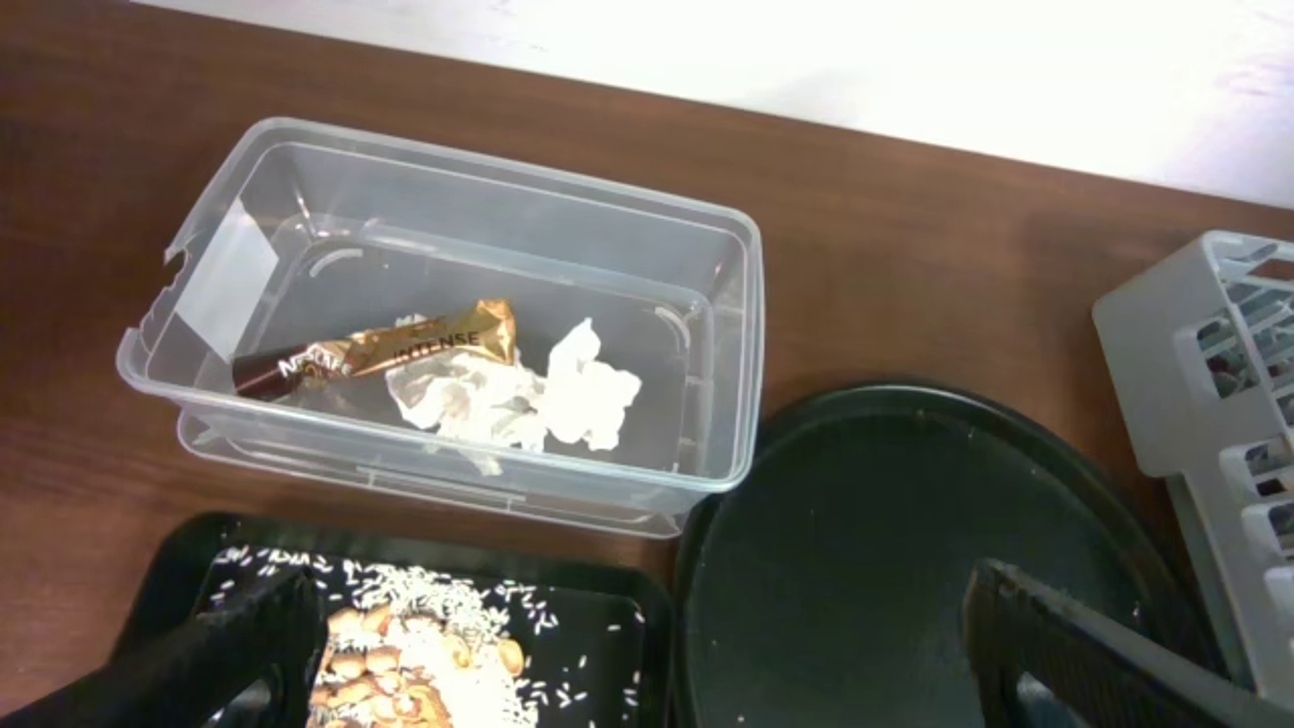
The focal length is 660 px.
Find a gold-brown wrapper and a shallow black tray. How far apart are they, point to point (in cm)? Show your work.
Gold-brown wrapper: pixel (478, 332), depth ~ 40.3 cm
Shallow black tray: pixel (595, 595), depth ~ 39.4 cm
Offset in the image plane ~ 17.4 cm
Depth offset = 40.3 - 39.4 = 0.9 cm
Distance = sqrt(offset in the image plane**2 + depth offset**2) = sqrt(17.4**2 + 0.9**2) = 17.4 cm
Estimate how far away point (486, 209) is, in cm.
44.6
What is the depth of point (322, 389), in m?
0.408
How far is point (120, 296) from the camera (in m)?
0.435
